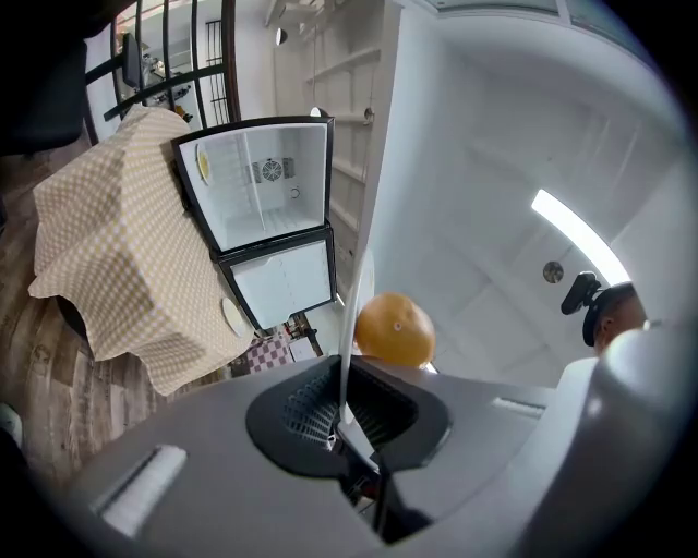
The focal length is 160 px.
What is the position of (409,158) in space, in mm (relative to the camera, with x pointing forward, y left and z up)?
(1473, -652, 1268)

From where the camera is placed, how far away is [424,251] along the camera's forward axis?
3115mm

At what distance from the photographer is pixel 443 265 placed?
2.851 m

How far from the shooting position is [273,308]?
0.693 m

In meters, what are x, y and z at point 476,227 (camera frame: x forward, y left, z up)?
(2.105, -1.964, 0.770)

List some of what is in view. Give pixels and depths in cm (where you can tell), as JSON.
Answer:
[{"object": "plate", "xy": [356, 287]}, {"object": "orange food", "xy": [395, 330], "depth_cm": 11.0}]

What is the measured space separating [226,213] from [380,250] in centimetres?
208.5

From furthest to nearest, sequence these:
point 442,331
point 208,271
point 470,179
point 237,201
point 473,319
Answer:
point 442,331, point 473,319, point 470,179, point 237,201, point 208,271

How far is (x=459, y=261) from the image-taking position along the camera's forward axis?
8.334 ft

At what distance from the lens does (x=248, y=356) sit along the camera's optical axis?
1.397 metres

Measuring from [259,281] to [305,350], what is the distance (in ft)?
4.915

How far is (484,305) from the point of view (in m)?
2.339

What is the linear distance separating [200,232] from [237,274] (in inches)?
7.68

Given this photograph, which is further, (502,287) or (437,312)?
(437,312)

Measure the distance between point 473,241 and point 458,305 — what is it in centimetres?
127.1

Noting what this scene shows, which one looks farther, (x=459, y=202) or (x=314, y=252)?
(x=459, y=202)

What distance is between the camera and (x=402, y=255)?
292.8 cm

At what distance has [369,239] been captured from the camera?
2.099 meters
